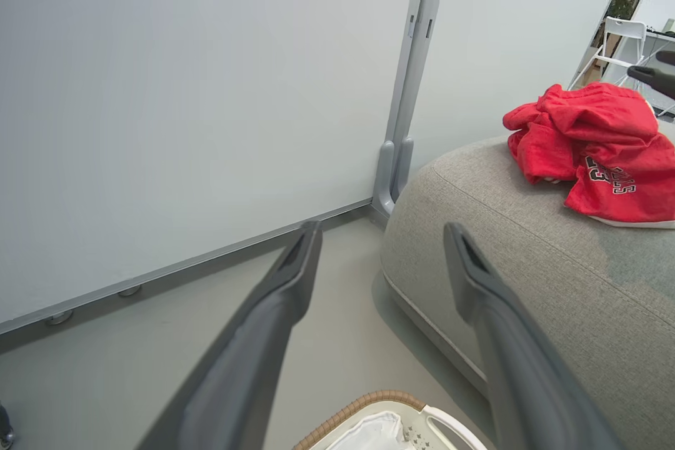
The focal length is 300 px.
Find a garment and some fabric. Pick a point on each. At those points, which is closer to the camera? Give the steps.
Garment: pixel (588, 139), depth ≈ 35.1 cm
Fabric: pixel (646, 299), depth ≈ 28.8 cm
Compare the depths: 28.8 < 35.1
Closer: fabric
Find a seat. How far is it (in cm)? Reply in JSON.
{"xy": [630, 29], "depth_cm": 237.7}
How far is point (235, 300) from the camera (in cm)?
57.9
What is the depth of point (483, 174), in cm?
42.4
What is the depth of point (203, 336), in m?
0.514
